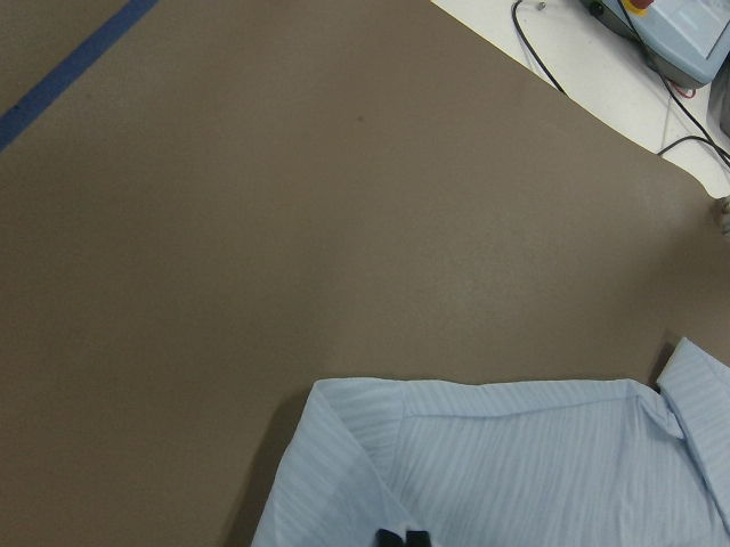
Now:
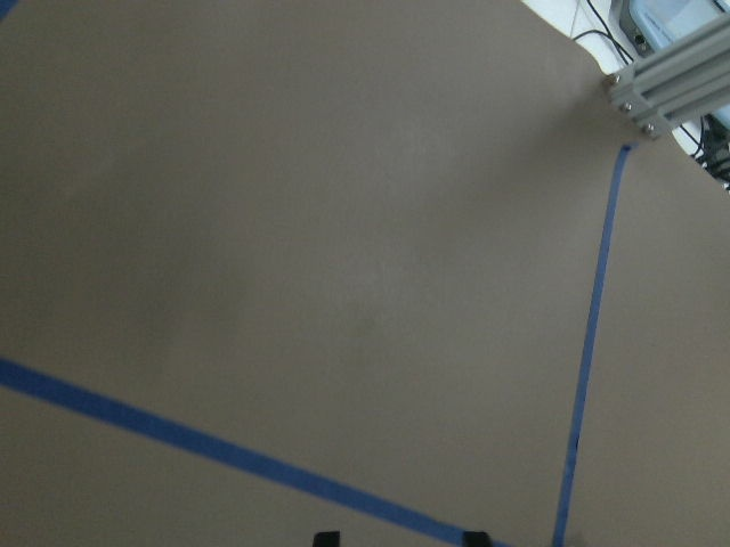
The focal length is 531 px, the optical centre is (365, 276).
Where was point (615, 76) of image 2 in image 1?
[727, 202]
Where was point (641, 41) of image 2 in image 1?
out of view
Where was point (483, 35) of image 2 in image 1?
[552, 167]
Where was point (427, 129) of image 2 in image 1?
[481, 290]
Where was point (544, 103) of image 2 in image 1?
[637, 241]
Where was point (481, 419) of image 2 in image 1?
out of view
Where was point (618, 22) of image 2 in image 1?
[719, 124]
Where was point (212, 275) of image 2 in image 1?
[170, 527]
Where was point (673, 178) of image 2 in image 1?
out of view
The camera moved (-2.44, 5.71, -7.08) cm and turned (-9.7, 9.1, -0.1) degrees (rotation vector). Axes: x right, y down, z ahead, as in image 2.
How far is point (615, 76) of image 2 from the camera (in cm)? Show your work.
Match in image 1: (727, 202)
Lens distortion: small
Corrected for the turn = (727, 202) rotated by (9.7, -9.1, 0.1) degrees = (625, 119)
Disparity in y = 119 - 76 = 43 px
Pixels from centre = 119 - 276 = -157 px
Depth = (focal length * move down - pixels from centre * move ahead) / disparity = (531 * 5.71 - (-157) * (-7.08)) / 43 = (3032.01 - 1111.56) / 43 = 1920.45 / 43 = 44.7 cm
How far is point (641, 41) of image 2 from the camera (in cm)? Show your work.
Match in image 1: out of view, so can't triangulate
Estimated depth: about 70.1 cm
